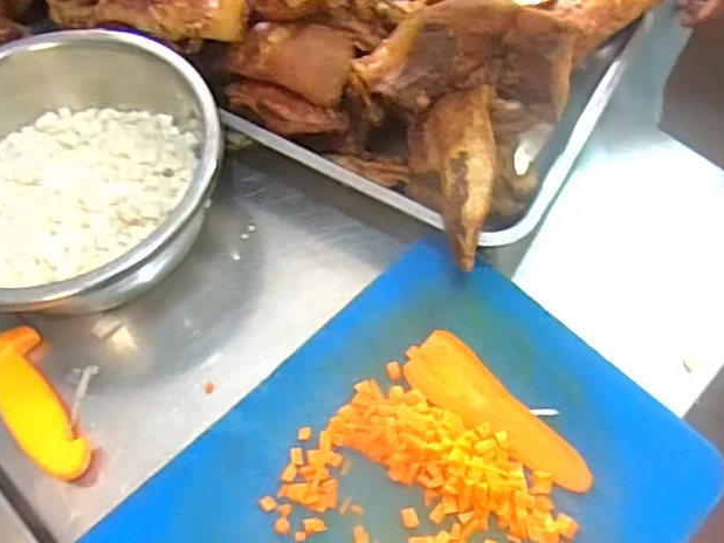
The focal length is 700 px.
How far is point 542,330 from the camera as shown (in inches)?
21.51

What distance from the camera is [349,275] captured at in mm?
590

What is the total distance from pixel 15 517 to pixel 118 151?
30.1 cm

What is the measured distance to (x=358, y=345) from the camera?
549mm

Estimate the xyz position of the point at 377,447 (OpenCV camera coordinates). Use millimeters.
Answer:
(11, 128, 508)

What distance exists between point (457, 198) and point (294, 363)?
0.178m

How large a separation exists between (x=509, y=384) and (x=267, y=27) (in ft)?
1.162

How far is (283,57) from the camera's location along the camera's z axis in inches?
23.02

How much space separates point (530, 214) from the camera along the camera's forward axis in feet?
1.828

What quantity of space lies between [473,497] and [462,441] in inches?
1.56

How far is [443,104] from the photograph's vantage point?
559 mm

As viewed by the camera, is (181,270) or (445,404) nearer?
(445,404)

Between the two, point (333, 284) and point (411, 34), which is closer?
point (411, 34)

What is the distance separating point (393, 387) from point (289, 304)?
121mm

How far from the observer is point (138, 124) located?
25.26 inches

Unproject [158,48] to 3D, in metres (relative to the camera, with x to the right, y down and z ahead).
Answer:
(-0.167, -0.183, 0.586)

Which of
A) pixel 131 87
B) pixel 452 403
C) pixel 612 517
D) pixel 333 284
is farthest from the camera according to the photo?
pixel 131 87

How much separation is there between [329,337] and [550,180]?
0.220m

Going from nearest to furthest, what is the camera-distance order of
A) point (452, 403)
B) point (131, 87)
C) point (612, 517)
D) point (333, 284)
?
1. point (612, 517)
2. point (452, 403)
3. point (333, 284)
4. point (131, 87)

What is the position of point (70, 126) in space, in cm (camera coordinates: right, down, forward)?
(-26.0, -12.9, 64.2)

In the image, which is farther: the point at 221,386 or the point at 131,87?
the point at 131,87

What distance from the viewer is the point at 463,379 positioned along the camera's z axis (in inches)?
20.76

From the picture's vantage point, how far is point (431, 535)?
0.482m
